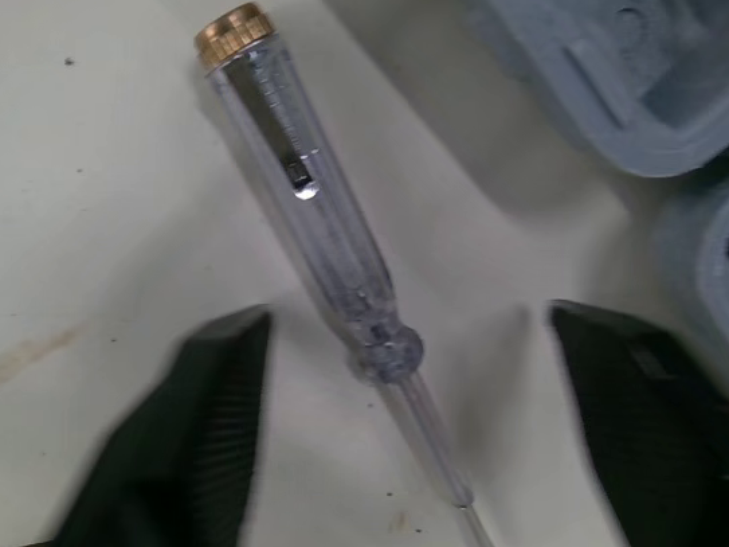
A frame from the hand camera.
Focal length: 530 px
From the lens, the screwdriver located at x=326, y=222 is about 3.7 in away.
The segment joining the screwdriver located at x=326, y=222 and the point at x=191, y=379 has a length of 1.4 in.
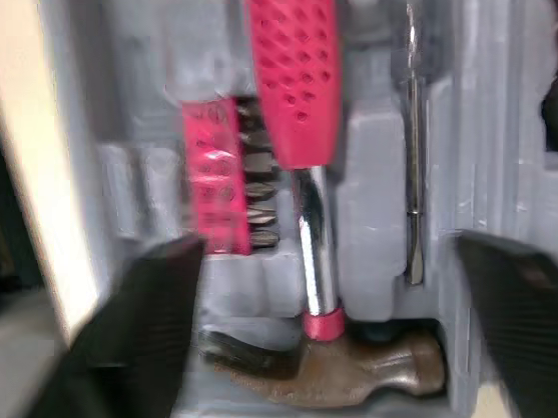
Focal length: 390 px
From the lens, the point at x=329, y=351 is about 4.8 in away.
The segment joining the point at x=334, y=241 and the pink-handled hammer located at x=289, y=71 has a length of 2.0 in.
